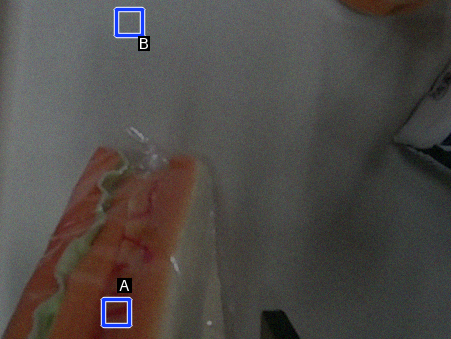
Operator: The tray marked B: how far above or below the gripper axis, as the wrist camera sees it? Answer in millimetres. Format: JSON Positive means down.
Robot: {"down_mm": -101}
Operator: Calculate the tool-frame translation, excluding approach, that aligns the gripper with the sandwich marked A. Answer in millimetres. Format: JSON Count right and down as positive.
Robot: {"right_mm": -1, "down_mm": -16}
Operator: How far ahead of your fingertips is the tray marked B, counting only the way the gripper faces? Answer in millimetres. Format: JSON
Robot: {"result_mm": 38}
